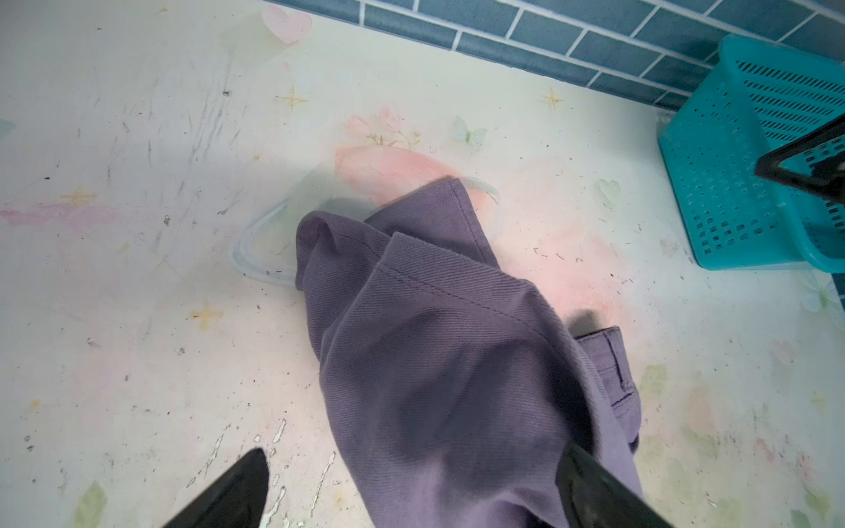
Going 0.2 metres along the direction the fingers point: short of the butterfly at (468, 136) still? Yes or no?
Yes

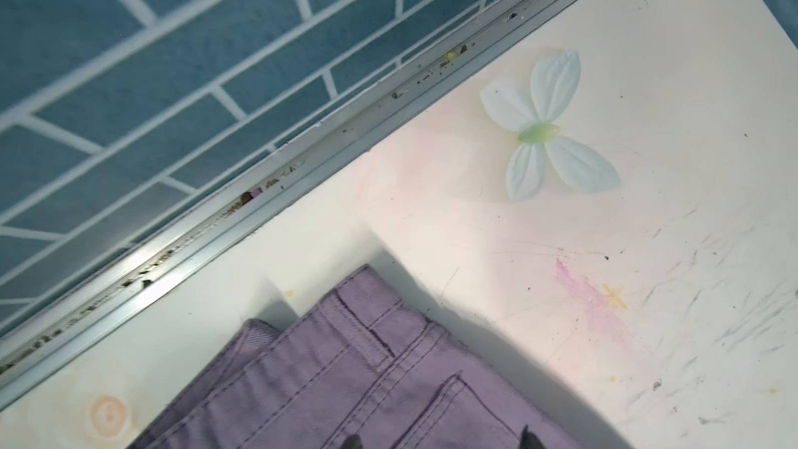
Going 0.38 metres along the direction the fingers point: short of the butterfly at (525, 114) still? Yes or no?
No

